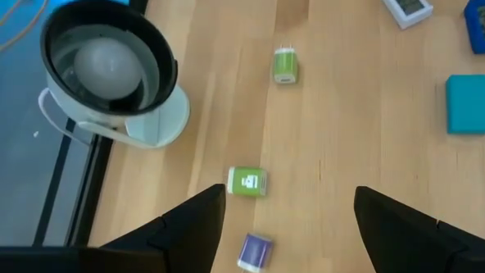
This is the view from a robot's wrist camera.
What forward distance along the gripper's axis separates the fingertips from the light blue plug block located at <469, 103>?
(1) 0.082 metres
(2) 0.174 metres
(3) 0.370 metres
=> (2) 0.174 metres
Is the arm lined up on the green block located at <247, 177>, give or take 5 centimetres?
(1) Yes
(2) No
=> (2) No
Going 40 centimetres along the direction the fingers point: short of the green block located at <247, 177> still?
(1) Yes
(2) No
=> (2) No
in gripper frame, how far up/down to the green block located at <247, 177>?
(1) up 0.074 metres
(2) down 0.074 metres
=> (2) down 0.074 metres
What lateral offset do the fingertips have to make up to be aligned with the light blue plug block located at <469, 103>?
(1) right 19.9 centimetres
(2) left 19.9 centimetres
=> (1) right 19.9 centimetres
